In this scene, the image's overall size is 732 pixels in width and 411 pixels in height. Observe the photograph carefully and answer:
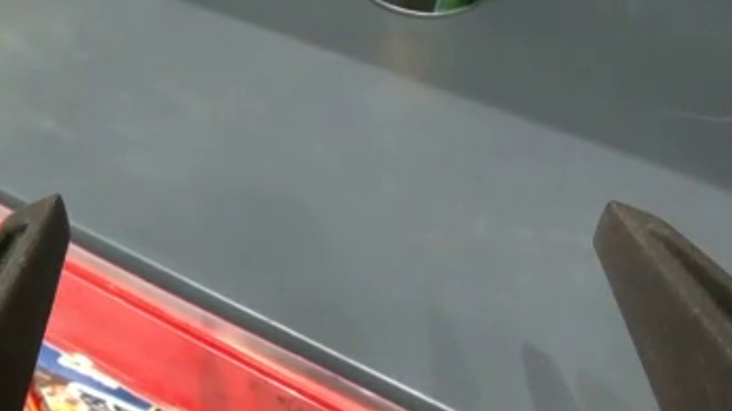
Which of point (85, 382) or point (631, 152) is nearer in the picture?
point (631, 152)

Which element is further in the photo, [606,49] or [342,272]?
[606,49]

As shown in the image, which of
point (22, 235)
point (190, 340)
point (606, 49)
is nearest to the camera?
point (22, 235)

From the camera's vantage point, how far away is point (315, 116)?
283 millimetres

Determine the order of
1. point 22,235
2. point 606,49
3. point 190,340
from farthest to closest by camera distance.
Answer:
1. point 606,49
2. point 190,340
3. point 22,235

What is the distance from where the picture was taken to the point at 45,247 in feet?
0.343

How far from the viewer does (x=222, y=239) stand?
238 mm

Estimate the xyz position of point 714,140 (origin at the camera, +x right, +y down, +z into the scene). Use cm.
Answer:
(14.0, -2.6, 30.0)

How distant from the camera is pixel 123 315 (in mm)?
220

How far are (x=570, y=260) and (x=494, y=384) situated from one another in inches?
2.33

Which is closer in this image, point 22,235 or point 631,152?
point 22,235

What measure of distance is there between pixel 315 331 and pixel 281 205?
5.3 centimetres

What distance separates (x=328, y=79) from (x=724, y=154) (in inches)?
6.41

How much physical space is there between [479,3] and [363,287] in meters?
0.178

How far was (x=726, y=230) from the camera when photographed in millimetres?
269

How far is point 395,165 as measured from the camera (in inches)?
10.74

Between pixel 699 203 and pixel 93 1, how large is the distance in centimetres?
26.8

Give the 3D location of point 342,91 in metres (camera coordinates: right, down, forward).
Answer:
(-0.011, -0.047, 0.294)

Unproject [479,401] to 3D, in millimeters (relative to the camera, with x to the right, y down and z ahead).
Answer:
(34, 61, 214)

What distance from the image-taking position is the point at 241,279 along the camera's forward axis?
229 millimetres

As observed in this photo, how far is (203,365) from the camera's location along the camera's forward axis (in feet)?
0.712

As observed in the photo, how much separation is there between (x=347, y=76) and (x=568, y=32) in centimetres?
11.1

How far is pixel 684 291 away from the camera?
103mm
